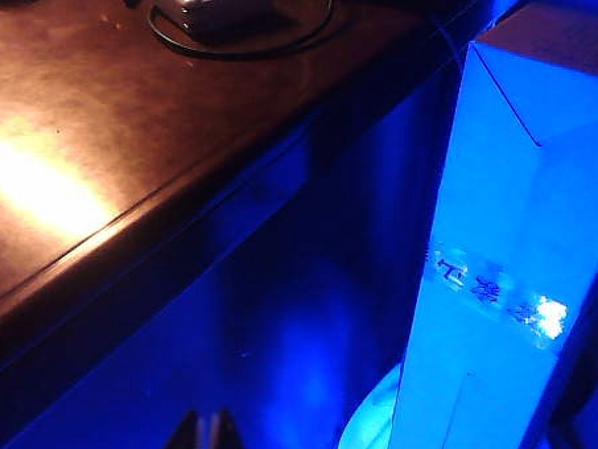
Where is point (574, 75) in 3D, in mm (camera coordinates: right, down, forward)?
(157, -85, 349)

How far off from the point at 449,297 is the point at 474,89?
0.598 ft

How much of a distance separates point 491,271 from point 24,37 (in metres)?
0.409

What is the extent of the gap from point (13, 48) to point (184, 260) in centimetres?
25.9

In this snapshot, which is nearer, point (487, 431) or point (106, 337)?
point (106, 337)

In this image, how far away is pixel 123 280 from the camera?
0.956 ft

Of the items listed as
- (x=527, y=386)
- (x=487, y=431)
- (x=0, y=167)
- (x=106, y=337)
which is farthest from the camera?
(x=487, y=431)

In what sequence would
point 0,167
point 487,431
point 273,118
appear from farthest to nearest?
1. point 487,431
2. point 273,118
3. point 0,167

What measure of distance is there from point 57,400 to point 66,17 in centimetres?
35.1

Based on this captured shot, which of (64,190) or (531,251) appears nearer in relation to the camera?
(64,190)

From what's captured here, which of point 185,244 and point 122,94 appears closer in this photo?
point 185,244

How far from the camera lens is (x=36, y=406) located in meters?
0.273

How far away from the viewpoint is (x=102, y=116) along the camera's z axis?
372 mm

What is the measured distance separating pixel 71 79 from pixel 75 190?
0.136 m

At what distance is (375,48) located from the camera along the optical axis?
0.447 m

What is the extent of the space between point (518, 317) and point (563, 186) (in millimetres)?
121

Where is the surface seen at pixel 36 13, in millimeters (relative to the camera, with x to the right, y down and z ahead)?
(-230, -185, 507)

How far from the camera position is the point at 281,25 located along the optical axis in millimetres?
478

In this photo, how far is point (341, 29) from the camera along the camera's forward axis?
47.2 centimetres

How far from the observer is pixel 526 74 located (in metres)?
0.366

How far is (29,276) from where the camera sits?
0.866 ft

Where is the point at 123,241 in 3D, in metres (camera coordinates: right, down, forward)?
(-0.085, 0.008, 0.287)

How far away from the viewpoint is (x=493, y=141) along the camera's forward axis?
0.402 metres
